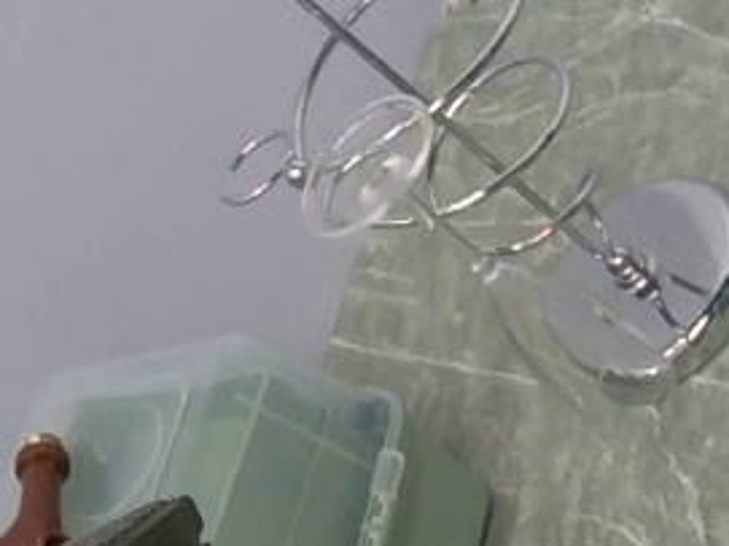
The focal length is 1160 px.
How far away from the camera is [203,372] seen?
24.15 inches

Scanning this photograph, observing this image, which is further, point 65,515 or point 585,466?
point 585,466

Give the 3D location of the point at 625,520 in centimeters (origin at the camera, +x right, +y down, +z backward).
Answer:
(14.6, 13.9, -63.3)

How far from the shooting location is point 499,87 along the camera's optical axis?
3.090ft

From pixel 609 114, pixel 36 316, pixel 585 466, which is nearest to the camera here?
pixel 585 466

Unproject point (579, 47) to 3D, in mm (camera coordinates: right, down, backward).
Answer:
(166, -172, -895)

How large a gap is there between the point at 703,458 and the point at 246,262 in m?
0.395

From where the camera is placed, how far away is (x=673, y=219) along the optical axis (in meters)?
0.710

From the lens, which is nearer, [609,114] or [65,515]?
[65,515]

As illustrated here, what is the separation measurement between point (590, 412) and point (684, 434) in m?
0.072

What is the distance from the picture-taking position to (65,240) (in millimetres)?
791

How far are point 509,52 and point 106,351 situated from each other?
1.305 feet

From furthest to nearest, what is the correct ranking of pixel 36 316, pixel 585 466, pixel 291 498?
pixel 36 316 → pixel 585 466 → pixel 291 498

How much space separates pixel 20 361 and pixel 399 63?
434 mm

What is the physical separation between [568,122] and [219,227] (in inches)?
10.38

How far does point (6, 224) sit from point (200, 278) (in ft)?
0.460

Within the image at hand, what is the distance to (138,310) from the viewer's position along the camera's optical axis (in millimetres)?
818

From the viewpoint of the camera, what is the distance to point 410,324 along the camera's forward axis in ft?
2.837

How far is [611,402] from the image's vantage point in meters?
0.686

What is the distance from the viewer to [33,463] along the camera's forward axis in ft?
2.071

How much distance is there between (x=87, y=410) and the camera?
67.2cm

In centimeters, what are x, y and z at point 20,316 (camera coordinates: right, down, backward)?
(-20.7, 2.9, -76.2)
